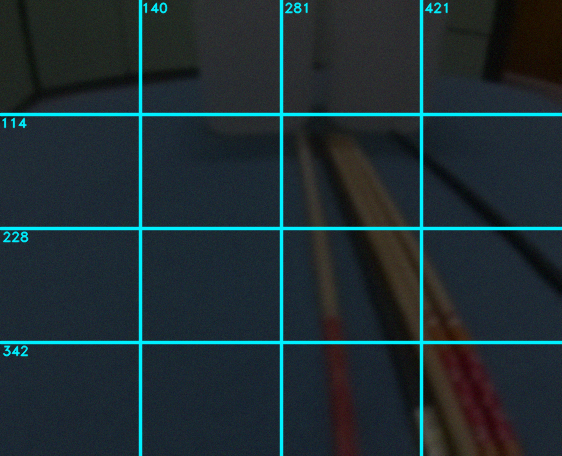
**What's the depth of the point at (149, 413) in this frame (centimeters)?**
13.2

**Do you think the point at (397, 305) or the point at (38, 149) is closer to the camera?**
point at (397, 305)

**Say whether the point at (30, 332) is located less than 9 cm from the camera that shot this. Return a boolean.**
false

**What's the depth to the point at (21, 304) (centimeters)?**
17.3

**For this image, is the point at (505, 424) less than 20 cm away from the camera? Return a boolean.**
true

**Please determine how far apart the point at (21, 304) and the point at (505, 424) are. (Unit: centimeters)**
18.1

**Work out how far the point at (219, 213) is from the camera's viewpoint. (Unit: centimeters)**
21.9

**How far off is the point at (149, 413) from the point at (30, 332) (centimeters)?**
6.4

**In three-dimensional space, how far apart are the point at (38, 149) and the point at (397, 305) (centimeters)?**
26.1

